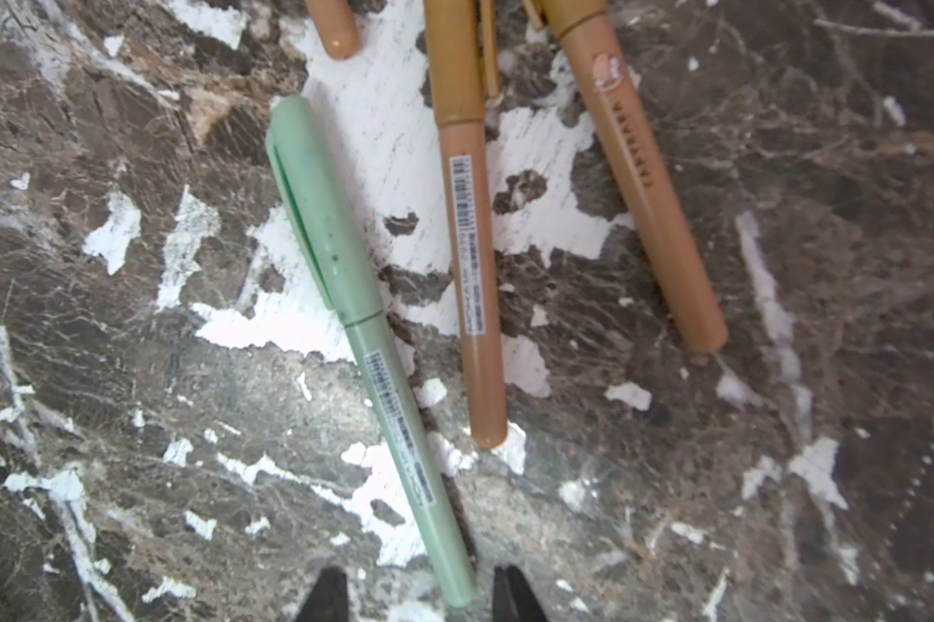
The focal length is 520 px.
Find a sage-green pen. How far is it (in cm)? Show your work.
Position in the image: (310, 187)
Edges: (278, 102), (470, 601)
Size in the image = √((470 − 278)² + (601 − 102)²) = 535 px
True size ≈ 13.8 cm
Depth = focal length × true size / size in the image = 520 × 13.8 / 535 = 13.4 cm
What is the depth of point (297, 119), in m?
0.137
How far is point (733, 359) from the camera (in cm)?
13.5
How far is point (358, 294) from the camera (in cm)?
13.9
